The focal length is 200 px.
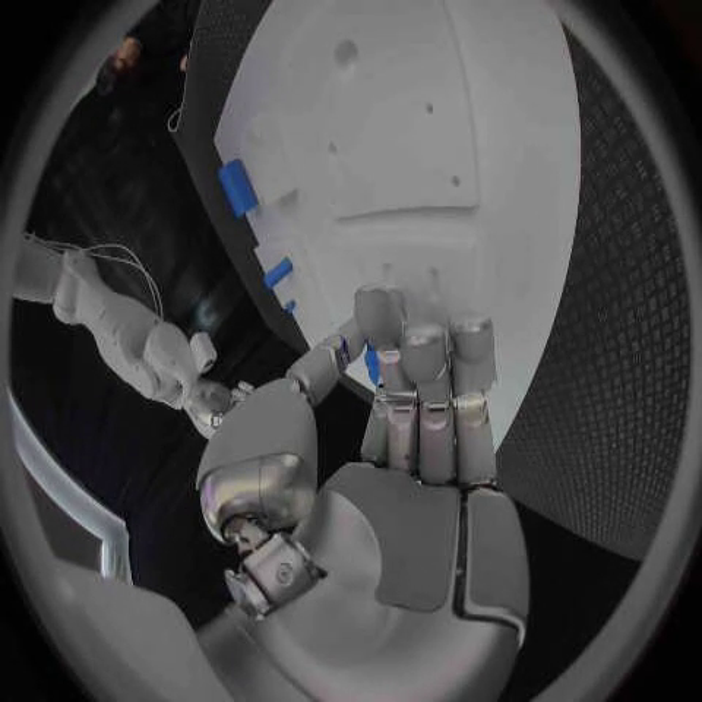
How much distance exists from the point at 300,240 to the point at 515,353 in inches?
8.64

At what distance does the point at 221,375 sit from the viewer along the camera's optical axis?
1.139m

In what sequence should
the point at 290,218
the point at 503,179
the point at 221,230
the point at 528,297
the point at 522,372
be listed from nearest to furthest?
the point at 503,179, the point at 528,297, the point at 522,372, the point at 290,218, the point at 221,230

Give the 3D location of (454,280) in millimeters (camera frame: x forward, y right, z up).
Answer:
(108, 60, 34)

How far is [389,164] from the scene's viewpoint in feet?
0.301

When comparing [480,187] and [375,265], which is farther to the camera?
[375,265]

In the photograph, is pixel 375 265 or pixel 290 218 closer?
pixel 375 265

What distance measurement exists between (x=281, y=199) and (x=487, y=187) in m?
0.197

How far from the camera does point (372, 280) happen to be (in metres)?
0.161

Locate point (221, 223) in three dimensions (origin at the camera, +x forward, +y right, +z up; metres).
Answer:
(0.395, -0.334, 0.257)

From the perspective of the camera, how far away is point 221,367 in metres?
1.143

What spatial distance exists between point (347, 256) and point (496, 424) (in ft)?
0.628

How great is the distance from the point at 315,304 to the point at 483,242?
22.0 cm

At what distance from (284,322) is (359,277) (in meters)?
0.356

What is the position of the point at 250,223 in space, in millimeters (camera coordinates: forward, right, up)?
(274, -169, 167)

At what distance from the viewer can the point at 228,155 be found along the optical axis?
0.634ft

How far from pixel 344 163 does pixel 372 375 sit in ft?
0.594

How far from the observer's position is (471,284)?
10.2 cm

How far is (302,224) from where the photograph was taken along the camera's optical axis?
0.623ft

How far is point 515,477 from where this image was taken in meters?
0.180

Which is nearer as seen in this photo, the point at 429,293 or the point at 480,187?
the point at 480,187

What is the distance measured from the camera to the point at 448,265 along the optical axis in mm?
106

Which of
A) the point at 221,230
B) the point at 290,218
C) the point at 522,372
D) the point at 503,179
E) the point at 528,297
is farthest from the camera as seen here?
the point at 221,230
